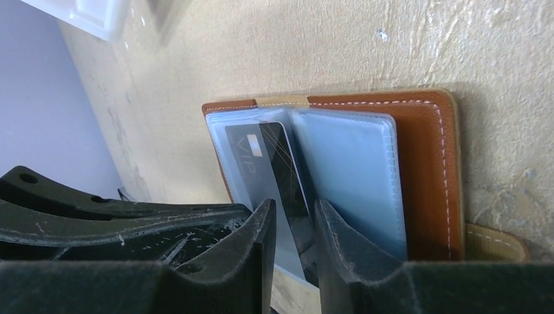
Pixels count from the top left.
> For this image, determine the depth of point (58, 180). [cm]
about 68.5cm
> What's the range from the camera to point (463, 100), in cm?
about 8.5cm
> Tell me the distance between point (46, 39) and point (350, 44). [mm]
about 734mm
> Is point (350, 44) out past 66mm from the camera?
yep
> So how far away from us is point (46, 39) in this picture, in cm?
about 65.4cm
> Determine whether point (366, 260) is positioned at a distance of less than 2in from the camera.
nope
